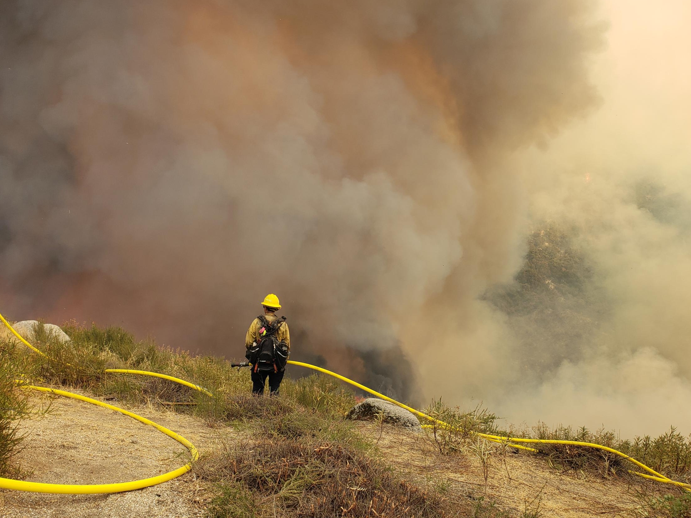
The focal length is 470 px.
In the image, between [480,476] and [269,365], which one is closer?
[480,476]

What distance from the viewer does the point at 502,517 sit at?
15.5 ft

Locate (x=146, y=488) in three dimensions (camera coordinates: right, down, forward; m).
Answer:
(-1.82, 2.11, 4.17)

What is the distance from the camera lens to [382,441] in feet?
25.5

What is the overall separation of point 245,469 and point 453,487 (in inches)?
110

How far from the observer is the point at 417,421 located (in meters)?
9.08

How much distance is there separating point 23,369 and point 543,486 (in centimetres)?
696

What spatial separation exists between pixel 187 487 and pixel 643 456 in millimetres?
7691

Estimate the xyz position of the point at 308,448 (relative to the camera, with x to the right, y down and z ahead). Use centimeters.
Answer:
(-39, 200, 481)

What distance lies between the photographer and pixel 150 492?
13.5ft

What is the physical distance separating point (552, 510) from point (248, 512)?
12.6ft

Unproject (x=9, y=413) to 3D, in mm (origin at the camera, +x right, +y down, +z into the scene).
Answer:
(-2977, 1377, 4019)

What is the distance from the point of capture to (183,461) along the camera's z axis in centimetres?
508

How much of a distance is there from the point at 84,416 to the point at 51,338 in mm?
5944

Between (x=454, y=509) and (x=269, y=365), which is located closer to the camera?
(x=454, y=509)

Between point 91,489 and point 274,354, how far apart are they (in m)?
5.06

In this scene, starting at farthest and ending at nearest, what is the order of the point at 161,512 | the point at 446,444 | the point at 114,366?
1. the point at 114,366
2. the point at 446,444
3. the point at 161,512

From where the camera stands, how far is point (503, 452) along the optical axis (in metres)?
7.16

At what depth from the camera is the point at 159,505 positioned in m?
3.92

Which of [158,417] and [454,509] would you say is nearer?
[454,509]

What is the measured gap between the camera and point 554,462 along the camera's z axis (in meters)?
7.72

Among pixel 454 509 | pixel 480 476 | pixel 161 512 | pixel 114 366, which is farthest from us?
pixel 114 366

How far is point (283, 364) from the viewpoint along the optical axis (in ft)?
30.2
